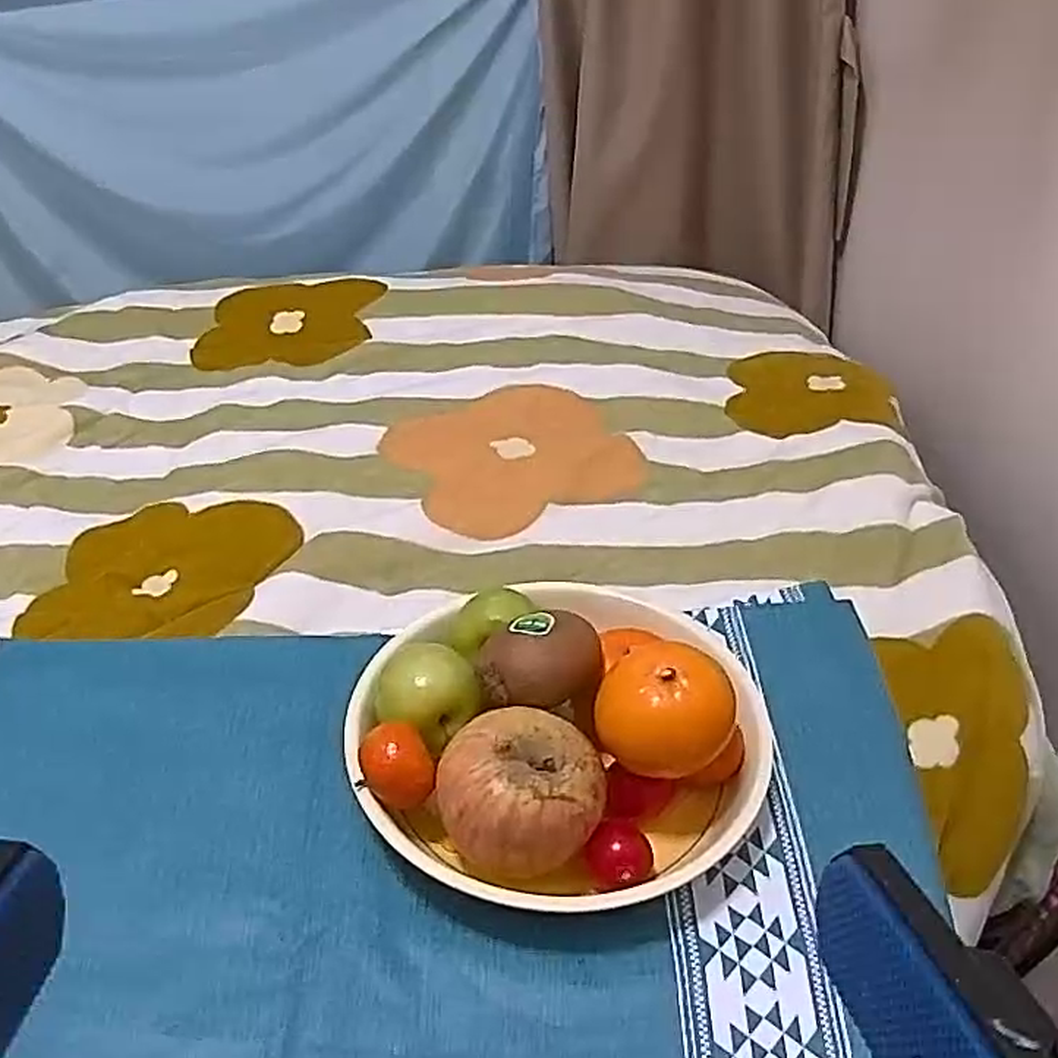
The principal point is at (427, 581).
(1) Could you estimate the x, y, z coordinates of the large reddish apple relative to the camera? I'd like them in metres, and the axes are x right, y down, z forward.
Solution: [0.035, 0.074, 0.345]
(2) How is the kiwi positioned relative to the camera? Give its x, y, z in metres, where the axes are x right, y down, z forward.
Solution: [0.047, 0.024, 0.387]
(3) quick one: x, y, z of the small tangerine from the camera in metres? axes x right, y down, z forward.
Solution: [-0.016, 0.067, 0.378]
